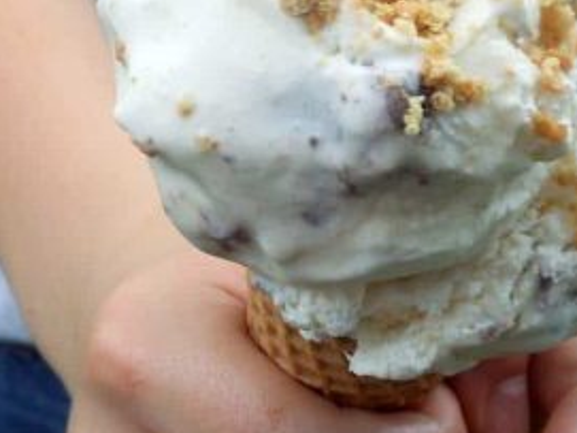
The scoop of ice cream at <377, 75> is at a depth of 32 cm.
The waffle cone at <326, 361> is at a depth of 38 cm.
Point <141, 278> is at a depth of 40 cm.
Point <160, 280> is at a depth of 40 cm.
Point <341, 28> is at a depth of 32 cm.
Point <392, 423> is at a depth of 39 cm.
